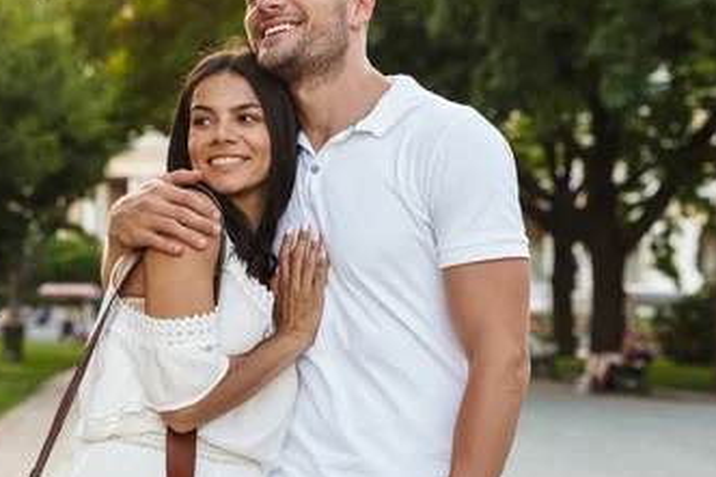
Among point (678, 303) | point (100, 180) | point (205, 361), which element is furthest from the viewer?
point (678, 303)

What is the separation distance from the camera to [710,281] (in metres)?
41.4

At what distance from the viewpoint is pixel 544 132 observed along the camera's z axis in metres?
25.4

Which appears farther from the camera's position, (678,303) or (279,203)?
(678,303)

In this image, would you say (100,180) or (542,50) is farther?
(100,180)

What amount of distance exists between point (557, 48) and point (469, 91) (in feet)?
6.44

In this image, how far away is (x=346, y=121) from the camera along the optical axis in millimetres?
3205

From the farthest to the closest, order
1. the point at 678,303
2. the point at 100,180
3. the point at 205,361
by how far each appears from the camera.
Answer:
the point at 678,303, the point at 100,180, the point at 205,361

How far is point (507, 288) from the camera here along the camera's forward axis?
296 centimetres

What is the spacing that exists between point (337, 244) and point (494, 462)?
48 centimetres

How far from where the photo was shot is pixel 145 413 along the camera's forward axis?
9.82 ft

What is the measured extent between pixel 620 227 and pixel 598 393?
365 inches

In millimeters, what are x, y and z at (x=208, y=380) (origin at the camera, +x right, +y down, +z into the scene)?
(-256, 243, 2909)

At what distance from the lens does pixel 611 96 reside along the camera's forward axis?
21.9m

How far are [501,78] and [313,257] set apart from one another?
21321 millimetres

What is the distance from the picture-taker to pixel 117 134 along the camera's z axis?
107 ft

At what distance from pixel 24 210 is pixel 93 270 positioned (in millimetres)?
38796

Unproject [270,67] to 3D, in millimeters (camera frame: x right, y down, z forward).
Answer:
(-162, -316, 3175)

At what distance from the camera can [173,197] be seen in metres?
2.96

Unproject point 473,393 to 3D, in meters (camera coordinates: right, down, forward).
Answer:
(0.20, 0.27, 2.93)

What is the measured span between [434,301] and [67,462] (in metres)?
0.77

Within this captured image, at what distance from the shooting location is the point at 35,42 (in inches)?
1120

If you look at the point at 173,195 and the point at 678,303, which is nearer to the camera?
the point at 173,195
